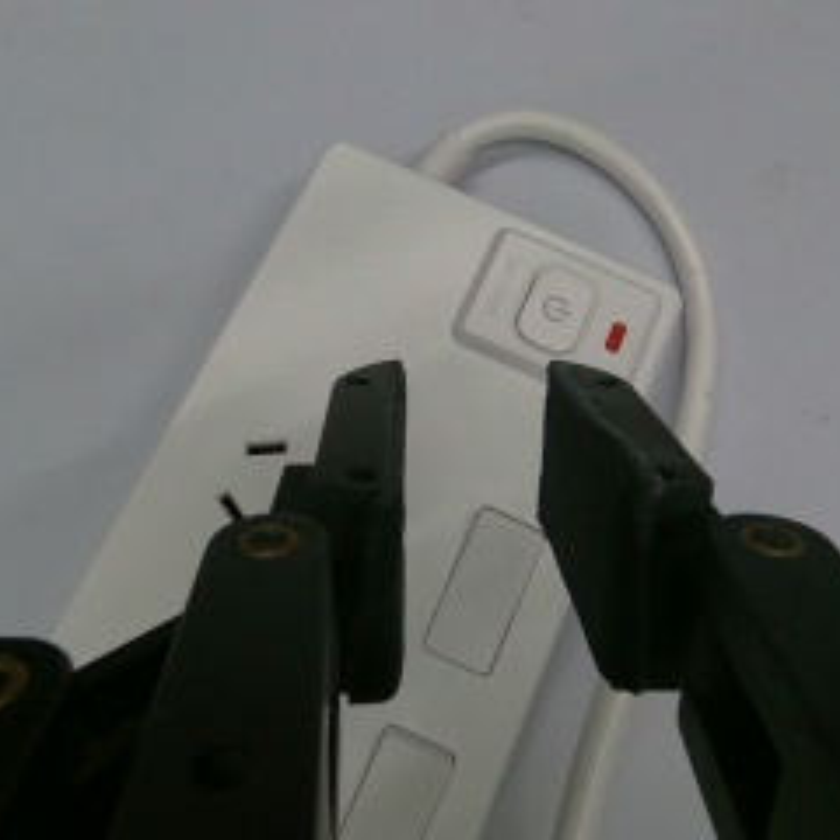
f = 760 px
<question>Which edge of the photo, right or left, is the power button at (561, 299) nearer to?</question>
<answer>right</answer>
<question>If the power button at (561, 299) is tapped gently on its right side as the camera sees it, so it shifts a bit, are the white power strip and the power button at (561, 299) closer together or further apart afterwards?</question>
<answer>closer together</answer>
